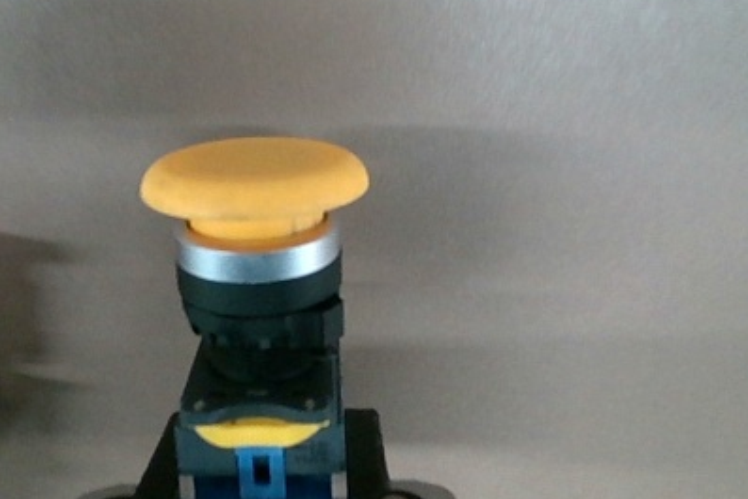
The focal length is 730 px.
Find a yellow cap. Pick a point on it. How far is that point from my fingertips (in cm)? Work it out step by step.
Where the fingertips would meet: at (272, 450), depth ≈ 16.4 cm
Yellow cap: at (255, 179), depth ≈ 13.0 cm
Ahead = object depth − fingertip depth = 13.0 − 16.4 = -3.4 cm
Right of the fingertips ≈ -0.1 cm
Down from the fingertips ≈ -6.1 cm
Straight-line distance = √(ahead² + right² + down²) = √((-3.4)² + (-0.1)² + (-6.1)²) = 7.0 cm
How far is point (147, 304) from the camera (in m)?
0.182
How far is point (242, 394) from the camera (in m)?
0.127
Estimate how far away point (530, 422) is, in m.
0.186
